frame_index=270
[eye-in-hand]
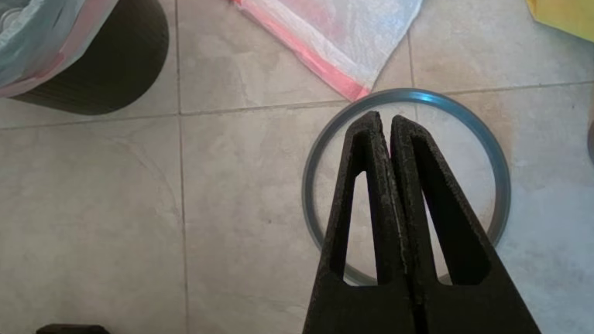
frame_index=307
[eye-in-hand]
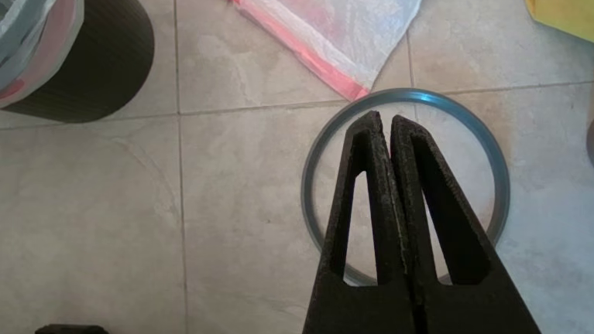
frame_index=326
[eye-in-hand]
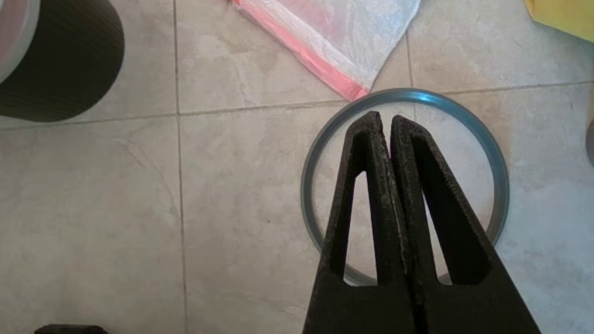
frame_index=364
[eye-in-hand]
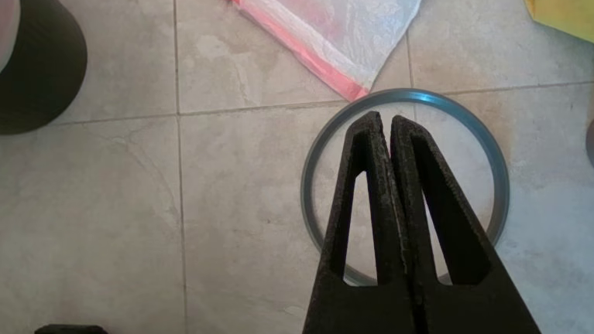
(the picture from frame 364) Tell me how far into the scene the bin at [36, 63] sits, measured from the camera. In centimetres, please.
56.1 cm

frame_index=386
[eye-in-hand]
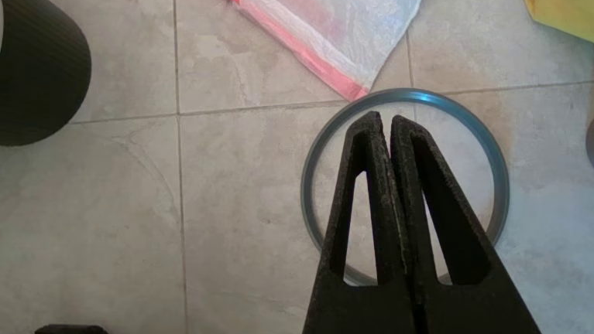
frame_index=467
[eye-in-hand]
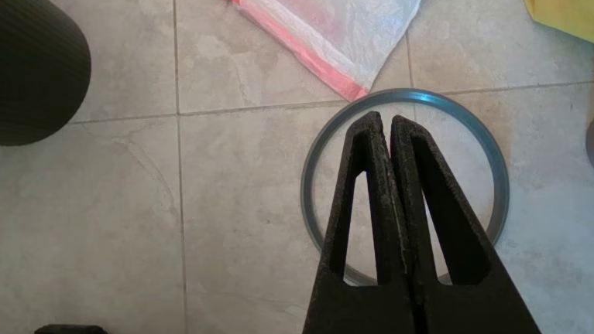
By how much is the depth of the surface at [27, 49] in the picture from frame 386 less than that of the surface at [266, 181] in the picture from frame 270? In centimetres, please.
9.6 cm

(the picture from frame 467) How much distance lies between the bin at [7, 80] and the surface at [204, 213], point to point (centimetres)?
26.0 cm

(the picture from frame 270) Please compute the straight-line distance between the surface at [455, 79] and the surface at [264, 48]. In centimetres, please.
25.2 cm

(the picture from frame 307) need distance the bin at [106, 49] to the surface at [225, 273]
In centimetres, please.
29.9 cm

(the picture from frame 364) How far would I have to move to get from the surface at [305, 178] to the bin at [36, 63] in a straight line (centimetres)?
32.7 cm

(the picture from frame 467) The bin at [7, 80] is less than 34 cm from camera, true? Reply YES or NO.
NO

